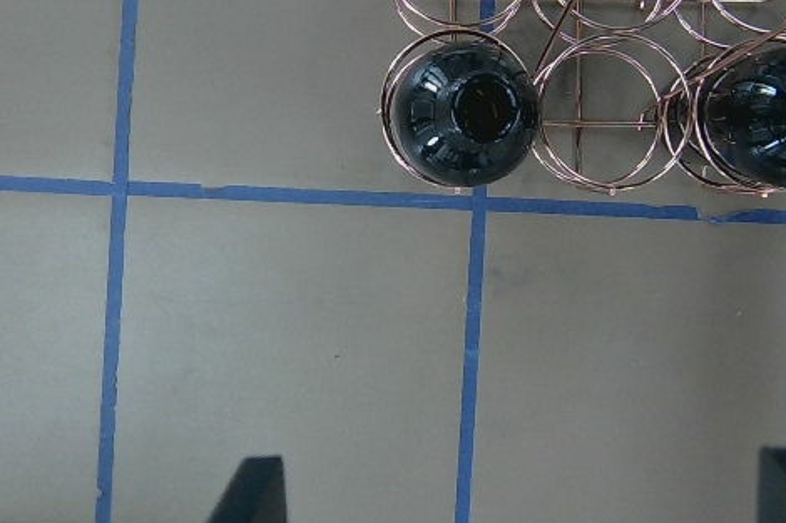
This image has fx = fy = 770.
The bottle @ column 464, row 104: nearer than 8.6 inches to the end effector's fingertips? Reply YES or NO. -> YES
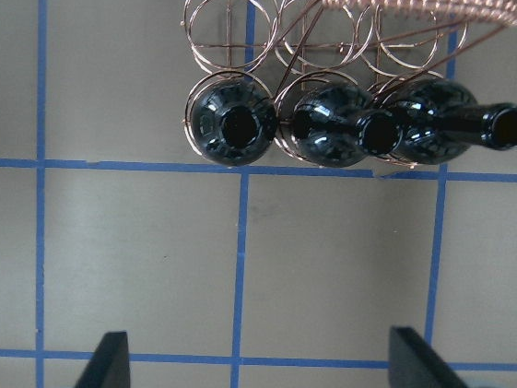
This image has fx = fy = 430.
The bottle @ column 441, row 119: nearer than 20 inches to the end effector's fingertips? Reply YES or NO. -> YES
